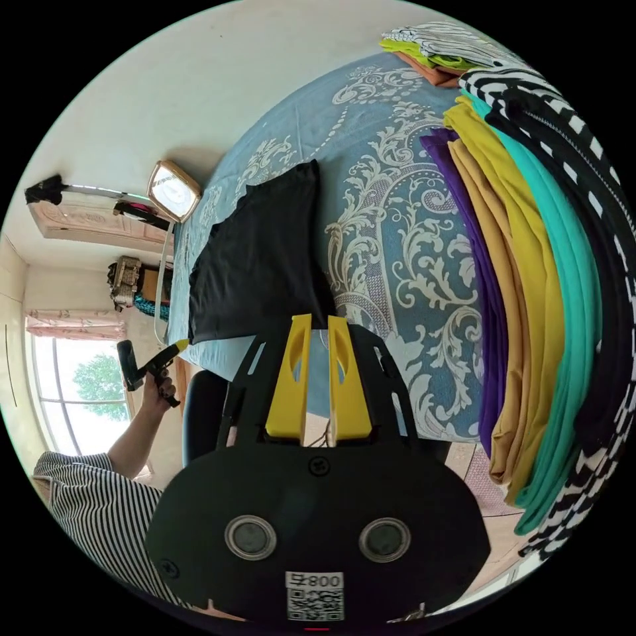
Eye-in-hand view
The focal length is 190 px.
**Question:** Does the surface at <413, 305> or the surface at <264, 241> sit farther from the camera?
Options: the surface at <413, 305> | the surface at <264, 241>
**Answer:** the surface at <264, 241>

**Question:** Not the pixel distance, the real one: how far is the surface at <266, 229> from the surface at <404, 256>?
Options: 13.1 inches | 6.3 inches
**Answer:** 13.1 inches

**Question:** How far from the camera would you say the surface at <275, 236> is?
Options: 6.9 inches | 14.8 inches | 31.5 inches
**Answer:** 14.8 inches

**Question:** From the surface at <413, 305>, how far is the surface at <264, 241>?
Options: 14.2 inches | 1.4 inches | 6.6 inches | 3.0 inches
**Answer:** 14.2 inches

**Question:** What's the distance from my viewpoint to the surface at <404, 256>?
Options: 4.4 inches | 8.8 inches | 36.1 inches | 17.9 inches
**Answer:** 8.8 inches

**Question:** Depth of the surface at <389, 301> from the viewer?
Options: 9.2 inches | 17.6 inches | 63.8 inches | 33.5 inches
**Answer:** 9.2 inches

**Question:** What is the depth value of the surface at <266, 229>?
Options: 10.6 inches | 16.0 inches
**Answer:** 16.0 inches

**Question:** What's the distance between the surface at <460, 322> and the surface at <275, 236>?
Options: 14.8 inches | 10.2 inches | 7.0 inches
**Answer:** 14.8 inches

